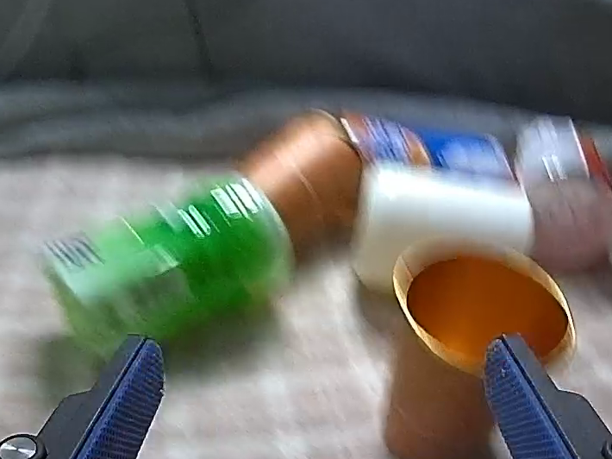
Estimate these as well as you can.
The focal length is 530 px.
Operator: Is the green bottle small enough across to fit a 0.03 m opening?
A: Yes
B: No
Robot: B
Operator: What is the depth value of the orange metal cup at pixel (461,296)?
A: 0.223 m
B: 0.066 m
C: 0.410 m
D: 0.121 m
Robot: A
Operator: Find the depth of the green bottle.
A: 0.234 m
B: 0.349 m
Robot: A
